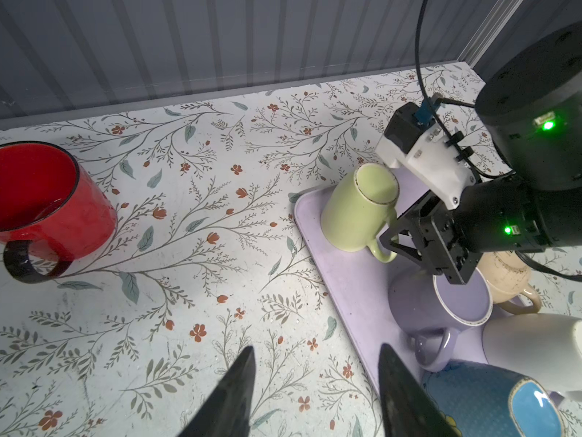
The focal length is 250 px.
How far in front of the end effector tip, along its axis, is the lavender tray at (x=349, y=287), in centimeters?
The lavender tray at (x=349, y=287): 19.3 cm.

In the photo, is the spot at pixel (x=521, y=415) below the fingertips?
Yes.

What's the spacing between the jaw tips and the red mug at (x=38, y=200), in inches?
Looks like 14.3 in.

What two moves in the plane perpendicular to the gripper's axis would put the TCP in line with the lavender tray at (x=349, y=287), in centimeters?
The gripper should go 4.6 cm right and 13.7 cm down.

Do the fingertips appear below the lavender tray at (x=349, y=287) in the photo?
Yes.

